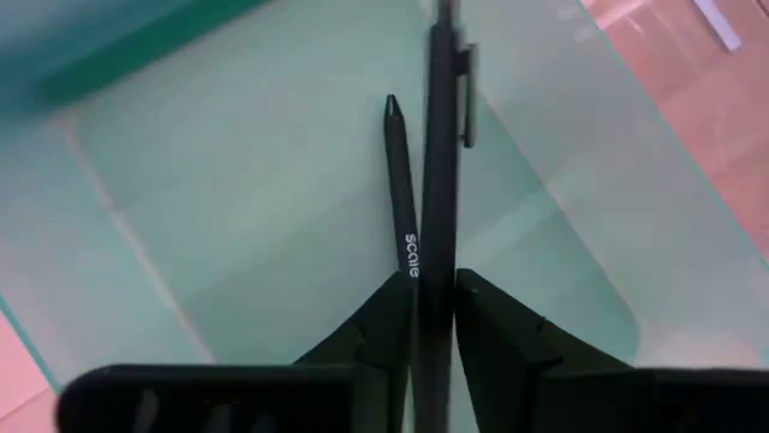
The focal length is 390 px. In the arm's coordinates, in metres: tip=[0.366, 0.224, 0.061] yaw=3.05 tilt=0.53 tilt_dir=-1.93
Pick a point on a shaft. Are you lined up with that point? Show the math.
Shaft: at (435, 260)
Spot straight below the gripper: (391, 286)
Gap right in the image ≈ 0.000 m
Gap up in the image ≈ 0.007 m
Image right, in the arm's axes = (cos(yaw), sin(yaw)) = (cos(3.05), sin(3.05)) = (-0.996, 0.091)
Image up, in the arm's axes = (-sin(yaw), cos(yaw)) = (-0.091, -0.996)
Move = gap right × image right + gap up × image up = 0.000 × (-0.996, 0.091) + 0.007 × (-0.091, -0.996) = (-0.001, -0.007) m
Goal = tip + move = (0.366, 0.224) + (-0.001, -0.007) = (0.365, 0.217) m
Length of the move = √((-0.001)² + (-0.007)²) = 0.007 m
Lined up (within 0.02 m)? 0.007 < 0.02, so yes
